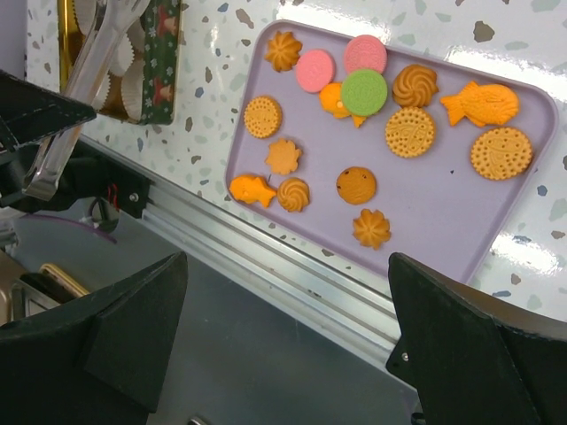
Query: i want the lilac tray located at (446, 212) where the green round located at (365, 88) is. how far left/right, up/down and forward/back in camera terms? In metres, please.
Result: 0.083 metres left, 0.119 metres up, 0.011 metres back
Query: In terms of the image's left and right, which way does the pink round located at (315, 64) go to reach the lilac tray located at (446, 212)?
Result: right
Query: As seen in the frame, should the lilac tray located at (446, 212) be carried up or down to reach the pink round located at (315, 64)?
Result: up
